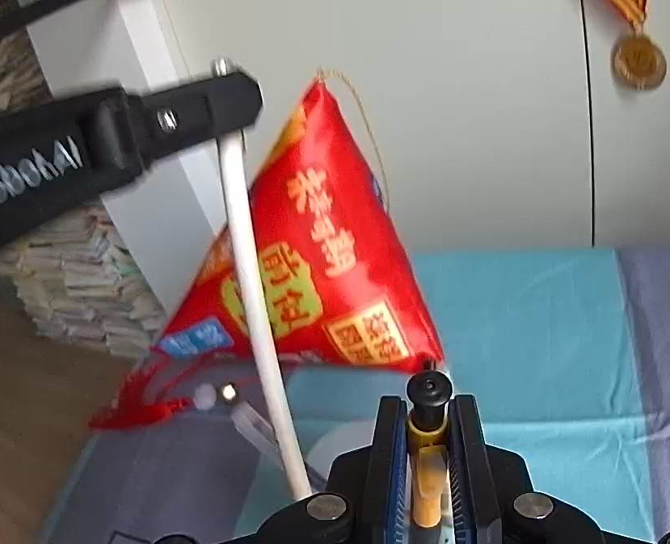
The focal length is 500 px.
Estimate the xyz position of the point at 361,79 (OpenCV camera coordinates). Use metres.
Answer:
(0.026, -0.234, 0.576)

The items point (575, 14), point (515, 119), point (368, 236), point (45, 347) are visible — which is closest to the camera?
point (368, 236)

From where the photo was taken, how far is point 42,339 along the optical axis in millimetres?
1642

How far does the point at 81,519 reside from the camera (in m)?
0.32

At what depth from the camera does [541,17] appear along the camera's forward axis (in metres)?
0.45

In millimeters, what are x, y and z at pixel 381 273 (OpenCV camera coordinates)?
(29, 1, 318)

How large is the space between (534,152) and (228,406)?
44.6cm

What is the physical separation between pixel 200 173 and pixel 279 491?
1.754 ft

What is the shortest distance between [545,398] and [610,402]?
4.3 cm

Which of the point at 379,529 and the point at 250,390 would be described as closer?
the point at 379,529

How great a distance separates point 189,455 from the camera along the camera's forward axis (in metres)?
0.35

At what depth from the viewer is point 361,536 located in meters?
0.08

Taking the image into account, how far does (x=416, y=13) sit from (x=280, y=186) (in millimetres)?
324

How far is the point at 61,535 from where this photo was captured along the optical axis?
12.37 inches

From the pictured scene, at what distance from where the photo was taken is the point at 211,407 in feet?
1.25

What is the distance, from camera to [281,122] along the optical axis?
65.9 centimetres

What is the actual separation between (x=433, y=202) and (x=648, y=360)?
41.1cm

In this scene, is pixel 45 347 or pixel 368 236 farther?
pixel 45 347

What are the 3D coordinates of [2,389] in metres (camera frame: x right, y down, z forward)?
(-1.232, 0.404, 1.487)

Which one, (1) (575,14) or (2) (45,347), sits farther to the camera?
(2) (45,347)

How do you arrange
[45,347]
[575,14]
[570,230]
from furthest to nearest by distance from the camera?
1. [45,347]
2. [570,230]
3. [575,14]

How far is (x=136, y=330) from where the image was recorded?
1251 mm

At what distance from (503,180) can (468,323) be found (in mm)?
299
